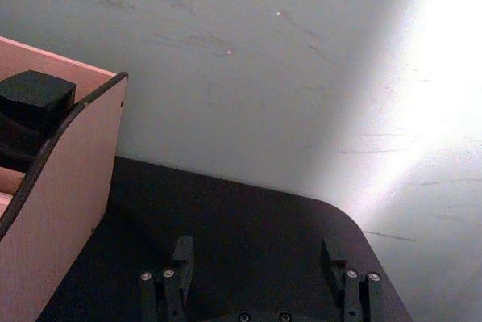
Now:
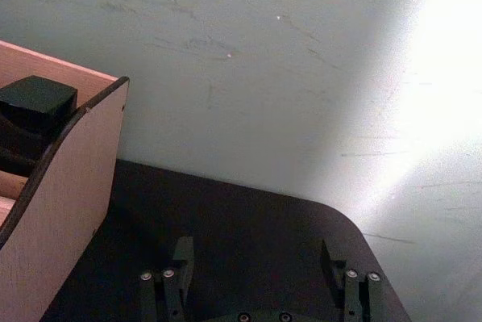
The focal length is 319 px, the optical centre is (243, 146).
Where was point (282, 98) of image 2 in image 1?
[282, 94]
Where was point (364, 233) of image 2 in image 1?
[364, 231]
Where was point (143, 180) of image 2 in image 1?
[143, 177]
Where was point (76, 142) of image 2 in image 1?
[75, 137]
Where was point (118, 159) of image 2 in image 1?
[116, 155]
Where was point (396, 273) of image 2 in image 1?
[395, 270]
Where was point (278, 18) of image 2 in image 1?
[278, 14]
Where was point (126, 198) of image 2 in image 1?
[125, 196]
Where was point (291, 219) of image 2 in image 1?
[291, 216]
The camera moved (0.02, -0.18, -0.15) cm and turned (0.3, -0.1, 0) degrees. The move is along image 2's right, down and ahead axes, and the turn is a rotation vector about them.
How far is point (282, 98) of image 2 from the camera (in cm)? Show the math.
In image 1: (282, 94)
Lens distortion: small
Without the rotation = (282, 94) rotated by (-0.3, 0.1, 0) degrees = (283, 96)
Disparity in y = 96 − 98 = -2 px, too small to triangulate
Depth by eye ≈ 36.9 cm
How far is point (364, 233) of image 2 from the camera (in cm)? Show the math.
In image 1: (364, 231)
Lens distortion: small
Without the rotation = (364, 231) rotated by (-0.3, 0.1, 0) degrees = (365, 233)
Disparity in x = 365 − 364 = 1 px, too small to triangulate
Depth by eye ≈ 49.6 cm
